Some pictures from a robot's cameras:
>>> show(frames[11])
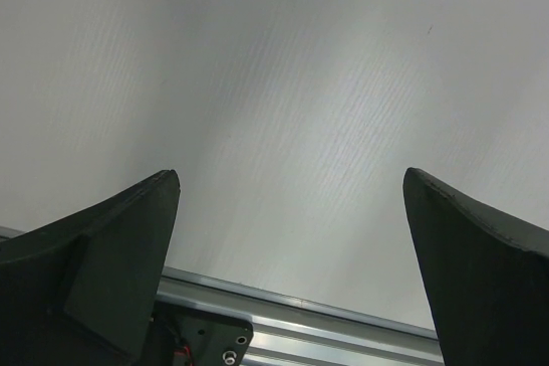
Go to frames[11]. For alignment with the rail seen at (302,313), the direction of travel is right.
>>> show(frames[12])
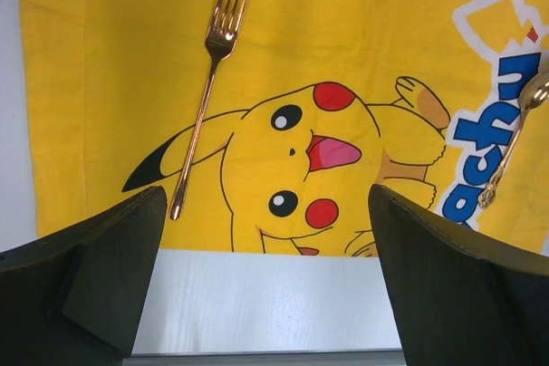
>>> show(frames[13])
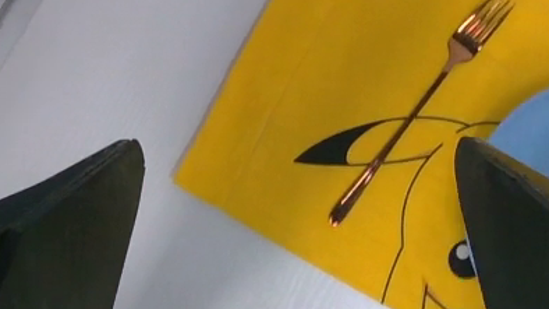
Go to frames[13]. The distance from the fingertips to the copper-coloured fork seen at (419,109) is 27.7 cm.
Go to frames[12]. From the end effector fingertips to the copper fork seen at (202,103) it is 17.2 cm.
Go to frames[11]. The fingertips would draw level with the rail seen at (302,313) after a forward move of 2.8 cm.
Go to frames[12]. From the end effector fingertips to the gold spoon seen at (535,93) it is 33.6 cm.
